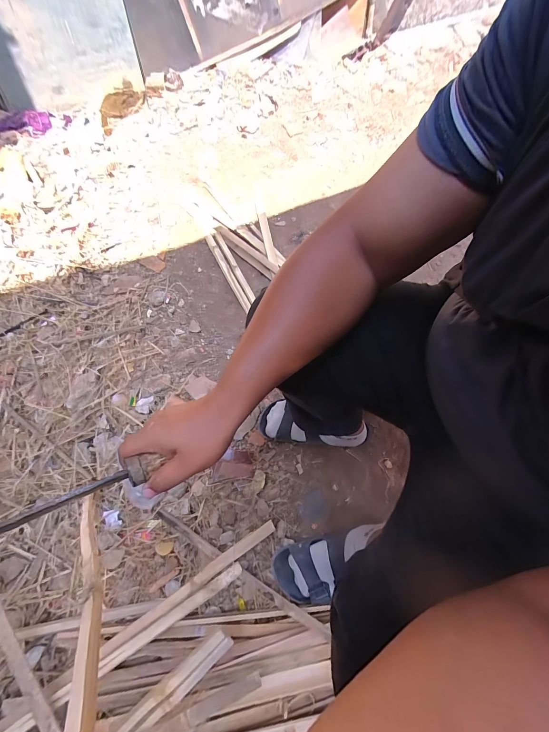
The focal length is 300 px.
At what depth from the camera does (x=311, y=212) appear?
3.523 feet

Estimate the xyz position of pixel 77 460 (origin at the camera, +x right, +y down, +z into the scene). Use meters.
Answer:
(-0.445, 0.214, 0.675)

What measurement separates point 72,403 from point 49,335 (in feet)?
0.726

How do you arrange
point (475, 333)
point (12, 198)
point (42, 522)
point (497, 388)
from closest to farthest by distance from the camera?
point (497, 388)
point (475, 333)
point (42, 522)
point (12, 198)

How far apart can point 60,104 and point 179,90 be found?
2.046 ft

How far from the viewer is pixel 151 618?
21.30 inches

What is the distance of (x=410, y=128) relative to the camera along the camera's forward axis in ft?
4.243

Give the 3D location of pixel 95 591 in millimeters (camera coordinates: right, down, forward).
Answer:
(-185, 234, 309)

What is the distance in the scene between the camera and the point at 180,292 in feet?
3.045

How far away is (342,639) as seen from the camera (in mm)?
278

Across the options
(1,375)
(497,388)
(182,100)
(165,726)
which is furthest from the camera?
(182,100)

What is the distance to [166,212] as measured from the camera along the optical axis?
1088 millimetres

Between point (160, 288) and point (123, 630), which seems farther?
point (160, 288)

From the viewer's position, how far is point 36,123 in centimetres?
138.3

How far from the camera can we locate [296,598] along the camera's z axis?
0.581m

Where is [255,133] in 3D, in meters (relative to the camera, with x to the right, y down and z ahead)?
(-0.087, -1.042, 1.341)

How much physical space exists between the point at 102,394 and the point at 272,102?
1.579m

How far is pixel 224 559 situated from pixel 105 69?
6.757 ft

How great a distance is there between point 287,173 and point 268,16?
1143mm

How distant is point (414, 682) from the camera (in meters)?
0.154

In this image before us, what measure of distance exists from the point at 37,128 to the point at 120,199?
74.0 centimetres

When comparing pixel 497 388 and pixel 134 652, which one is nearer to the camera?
pixel 497 388
